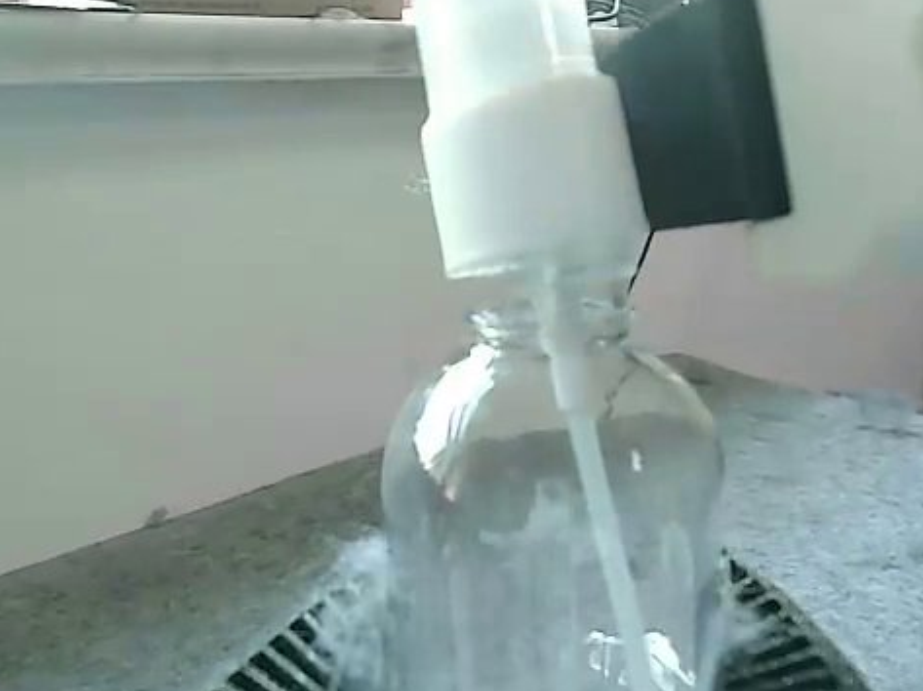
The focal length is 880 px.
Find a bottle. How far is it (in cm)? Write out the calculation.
Location: (506, 641)
Edge pixels: (397, 593), (719, 593)
Size in pixels = 719 - 397 = 322 px
Actual size ≈ 4.2 cm
Distance = focal length * actual size / size in pixels = 880 * 4.2 / 322 = 11.5 cm
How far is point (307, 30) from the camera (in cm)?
46.2
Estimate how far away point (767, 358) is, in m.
0.88
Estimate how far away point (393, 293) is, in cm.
57.5
